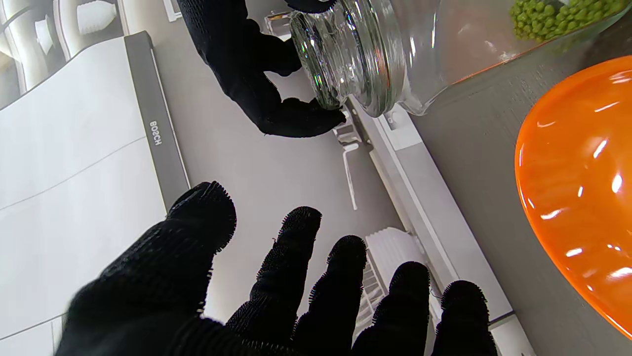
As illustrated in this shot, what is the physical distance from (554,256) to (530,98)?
0.139 meters

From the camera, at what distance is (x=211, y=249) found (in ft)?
0.248

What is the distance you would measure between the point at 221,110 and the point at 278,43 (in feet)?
1.140

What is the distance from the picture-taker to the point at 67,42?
57.1cm

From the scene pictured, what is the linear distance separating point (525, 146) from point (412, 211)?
1.013ft

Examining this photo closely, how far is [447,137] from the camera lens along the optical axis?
0.417 metres

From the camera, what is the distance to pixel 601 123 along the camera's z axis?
0.156 metres

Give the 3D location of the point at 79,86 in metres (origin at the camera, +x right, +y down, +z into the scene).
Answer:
(-0.472, -0.211, 0.551)

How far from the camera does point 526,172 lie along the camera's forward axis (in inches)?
7.30

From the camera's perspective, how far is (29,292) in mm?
476

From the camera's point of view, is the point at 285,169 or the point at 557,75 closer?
the point at 557,75

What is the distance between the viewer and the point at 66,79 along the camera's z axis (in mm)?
561

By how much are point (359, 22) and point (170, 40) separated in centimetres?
58.1

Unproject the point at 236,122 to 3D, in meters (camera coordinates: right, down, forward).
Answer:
(-0.140, -0.130, 0.525)

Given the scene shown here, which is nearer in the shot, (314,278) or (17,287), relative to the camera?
(314,278)

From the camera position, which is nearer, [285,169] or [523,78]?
[523,78]

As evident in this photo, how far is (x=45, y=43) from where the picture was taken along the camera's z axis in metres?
0.585

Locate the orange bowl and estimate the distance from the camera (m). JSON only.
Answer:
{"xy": [578, 198], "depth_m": 0.179}
